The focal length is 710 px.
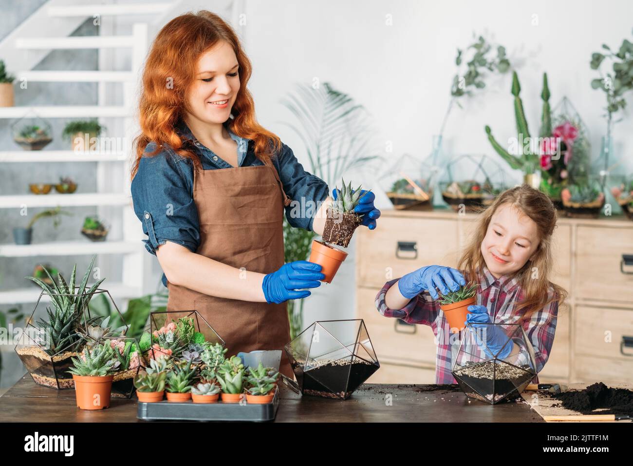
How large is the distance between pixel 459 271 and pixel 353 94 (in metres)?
2.57

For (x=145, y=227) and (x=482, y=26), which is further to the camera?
(x=482, y=26)

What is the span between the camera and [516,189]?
2.18 metres

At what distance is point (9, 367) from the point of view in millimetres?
4301

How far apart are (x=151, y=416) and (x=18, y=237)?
2907 millimetres

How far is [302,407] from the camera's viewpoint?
1.51m

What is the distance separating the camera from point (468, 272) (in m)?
2.18

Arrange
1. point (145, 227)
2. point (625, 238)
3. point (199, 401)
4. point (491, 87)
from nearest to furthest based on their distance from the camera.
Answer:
1. point (199, 401)
2. point (145, 227)
3. point (625, 238)
4. point (491, 87)

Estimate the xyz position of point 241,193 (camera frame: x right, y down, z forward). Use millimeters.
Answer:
(-211, -110, 1984)

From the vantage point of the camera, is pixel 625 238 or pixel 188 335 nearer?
pixel 188 335

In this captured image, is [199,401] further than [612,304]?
No

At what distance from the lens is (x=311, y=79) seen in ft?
14.5

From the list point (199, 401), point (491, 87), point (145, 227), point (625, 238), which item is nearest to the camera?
point (199, 401)

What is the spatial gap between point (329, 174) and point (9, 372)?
2281mm

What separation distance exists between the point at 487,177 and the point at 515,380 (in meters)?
2.27

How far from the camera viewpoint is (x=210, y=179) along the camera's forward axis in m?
1.94

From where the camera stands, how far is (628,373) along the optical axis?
3363mm

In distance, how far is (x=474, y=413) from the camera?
4.85 ft

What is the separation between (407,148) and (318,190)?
230cm

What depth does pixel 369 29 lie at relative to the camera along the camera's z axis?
4.33 metres

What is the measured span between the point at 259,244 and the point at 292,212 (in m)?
0.18

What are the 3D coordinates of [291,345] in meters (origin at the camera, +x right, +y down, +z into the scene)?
(-0.06, 0.26, 1.61)

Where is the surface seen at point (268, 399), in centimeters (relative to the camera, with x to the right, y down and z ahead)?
(-9, 33, 139)
